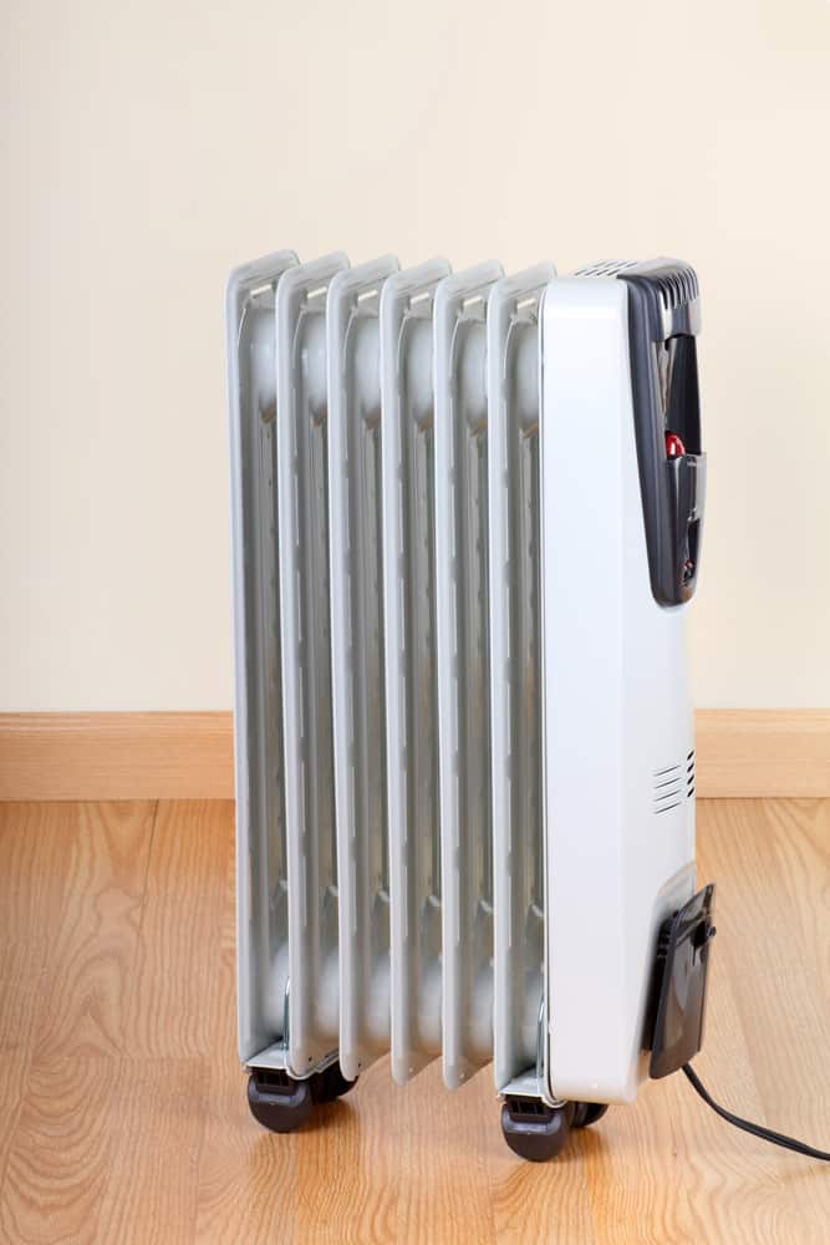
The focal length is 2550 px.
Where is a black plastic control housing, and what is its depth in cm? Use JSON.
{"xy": [665, 416], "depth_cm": 173.8}
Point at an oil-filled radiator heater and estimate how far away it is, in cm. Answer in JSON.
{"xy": [464, 681], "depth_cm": 180.7}
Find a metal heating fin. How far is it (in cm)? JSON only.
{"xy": [412, 664], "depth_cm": 182.7}
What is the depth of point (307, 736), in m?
1.852
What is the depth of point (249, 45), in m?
2.488
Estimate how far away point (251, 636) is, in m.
1.836
